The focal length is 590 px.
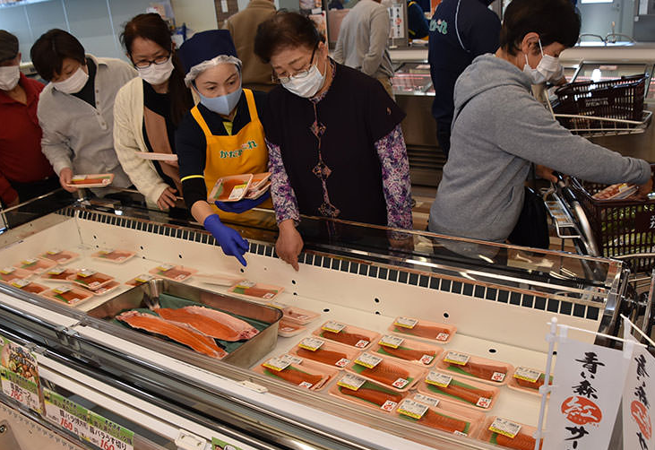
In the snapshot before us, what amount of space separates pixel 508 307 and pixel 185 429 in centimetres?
86

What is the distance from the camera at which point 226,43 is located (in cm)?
210

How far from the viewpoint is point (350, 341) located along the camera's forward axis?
5.49ft

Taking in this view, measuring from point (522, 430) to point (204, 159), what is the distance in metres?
1.54

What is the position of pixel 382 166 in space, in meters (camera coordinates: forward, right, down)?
(2.10, 0.20, -0.21)

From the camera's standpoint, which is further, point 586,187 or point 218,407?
point 586,187

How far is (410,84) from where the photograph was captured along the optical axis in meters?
5.70

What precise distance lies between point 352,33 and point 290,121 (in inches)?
137

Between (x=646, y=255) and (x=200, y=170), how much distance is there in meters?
1.54

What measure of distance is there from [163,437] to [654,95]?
421 centimetres

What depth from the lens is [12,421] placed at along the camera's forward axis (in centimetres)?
176

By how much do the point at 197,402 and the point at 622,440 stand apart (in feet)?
2.78

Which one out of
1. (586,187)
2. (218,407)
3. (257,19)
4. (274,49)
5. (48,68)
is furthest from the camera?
(257,19)

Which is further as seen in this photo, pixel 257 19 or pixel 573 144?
pixel 257 19

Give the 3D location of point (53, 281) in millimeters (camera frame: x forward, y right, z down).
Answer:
(2288, -1071, 222)

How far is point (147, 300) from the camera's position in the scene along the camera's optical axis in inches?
81.4

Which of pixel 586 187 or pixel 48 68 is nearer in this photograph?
pixel 586 187

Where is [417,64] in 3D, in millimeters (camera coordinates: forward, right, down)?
(6553, 1003, -1800)

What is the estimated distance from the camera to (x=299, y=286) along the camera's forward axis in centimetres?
197

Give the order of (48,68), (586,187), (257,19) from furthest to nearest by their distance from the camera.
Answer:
(257,19) → (48,68) → (586,187)

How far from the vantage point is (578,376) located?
2.59ft

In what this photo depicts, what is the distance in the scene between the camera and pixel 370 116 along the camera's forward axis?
79.9 inches

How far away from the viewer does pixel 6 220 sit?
8.21ft
